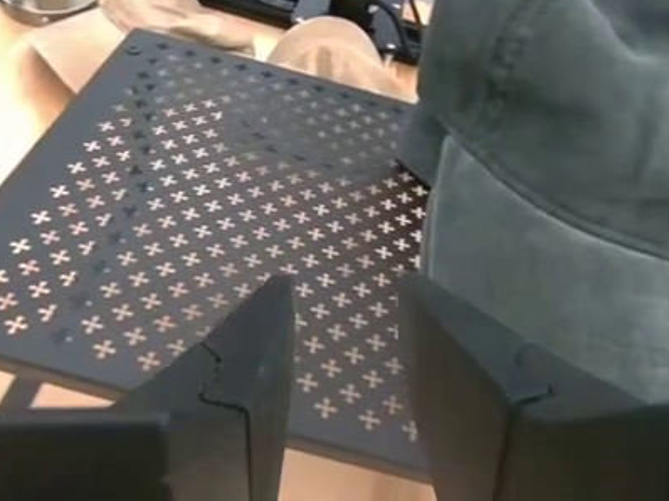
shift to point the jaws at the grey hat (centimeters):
right 9.5 / up 1.0
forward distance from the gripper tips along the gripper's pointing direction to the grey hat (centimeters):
8.8
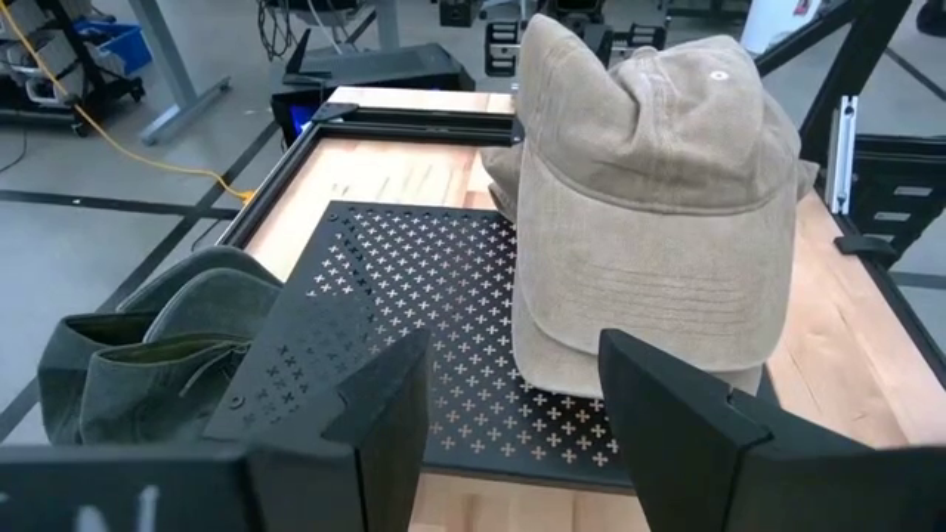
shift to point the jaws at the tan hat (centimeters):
right 7.7 / up 1.7
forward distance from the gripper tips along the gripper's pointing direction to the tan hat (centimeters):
13.1
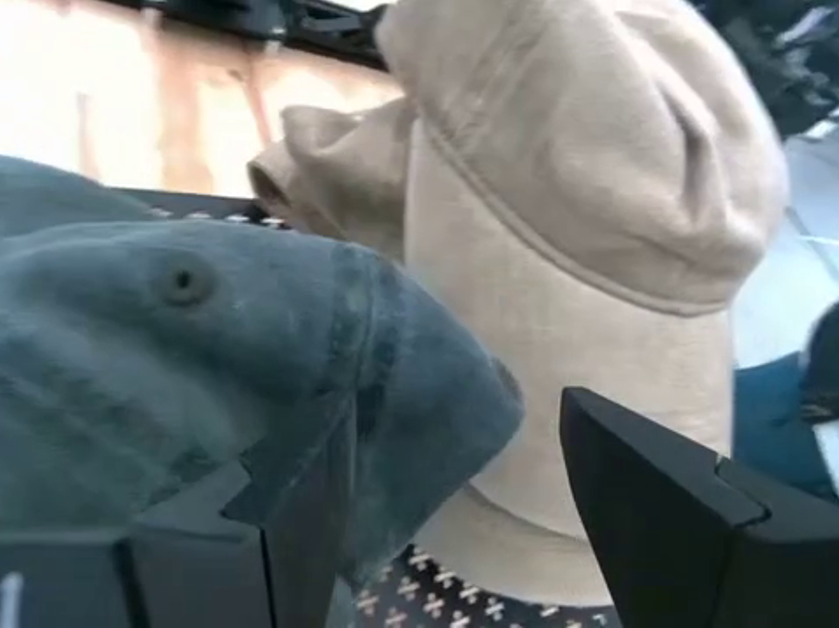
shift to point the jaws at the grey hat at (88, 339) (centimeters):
left 7.7 / up 1.1
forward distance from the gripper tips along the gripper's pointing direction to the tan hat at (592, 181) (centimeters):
6.4
